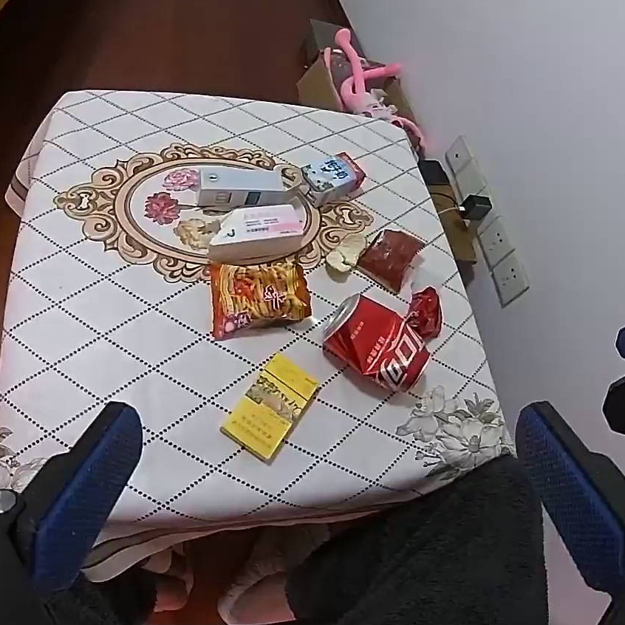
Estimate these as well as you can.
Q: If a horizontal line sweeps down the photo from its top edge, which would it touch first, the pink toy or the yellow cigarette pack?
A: The pink toy.
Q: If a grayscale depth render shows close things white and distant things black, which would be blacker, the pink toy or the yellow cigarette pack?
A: The pink toy.
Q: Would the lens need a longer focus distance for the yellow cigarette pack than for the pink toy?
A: No.
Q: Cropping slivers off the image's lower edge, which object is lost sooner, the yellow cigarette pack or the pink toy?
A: The yellow cigarette pack.
